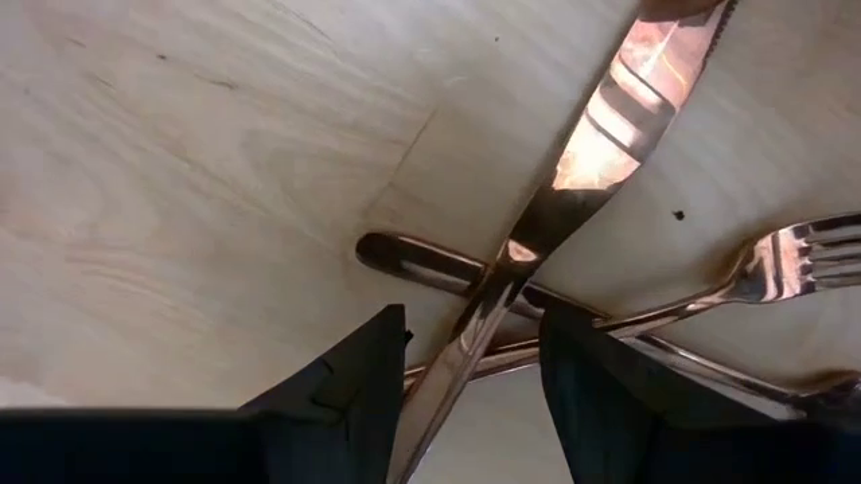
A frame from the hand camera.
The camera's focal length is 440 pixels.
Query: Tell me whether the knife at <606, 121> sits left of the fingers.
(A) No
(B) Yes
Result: A
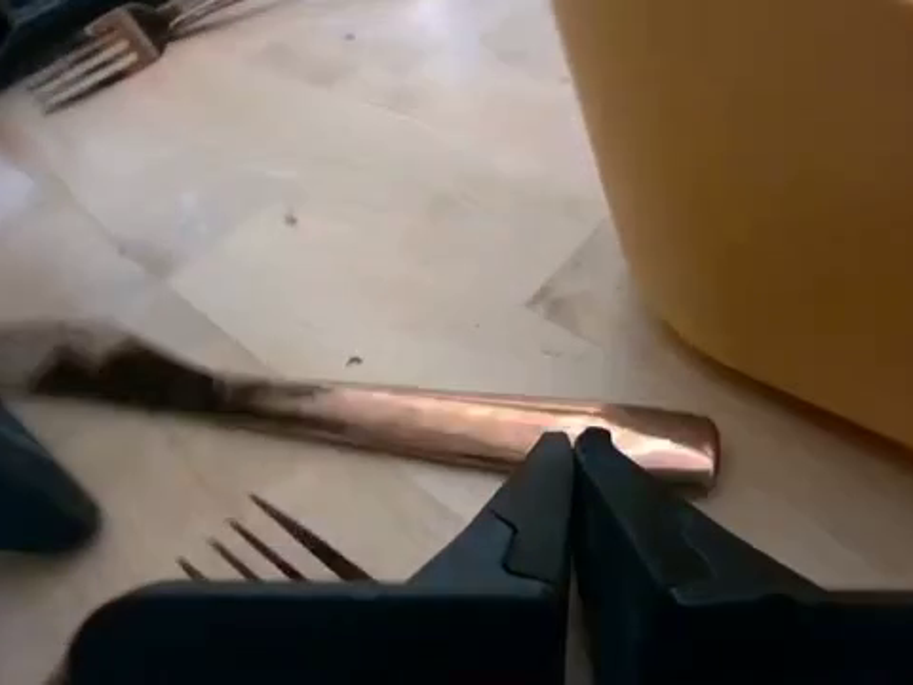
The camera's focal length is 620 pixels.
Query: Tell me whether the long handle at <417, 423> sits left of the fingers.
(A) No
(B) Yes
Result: B
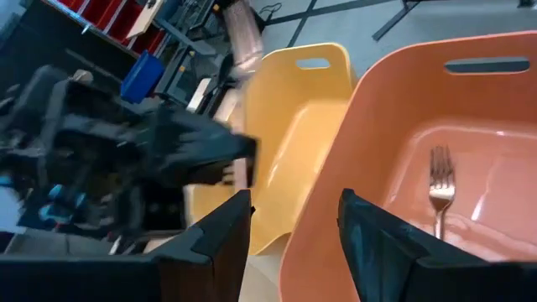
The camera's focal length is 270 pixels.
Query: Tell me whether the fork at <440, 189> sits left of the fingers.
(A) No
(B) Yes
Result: A
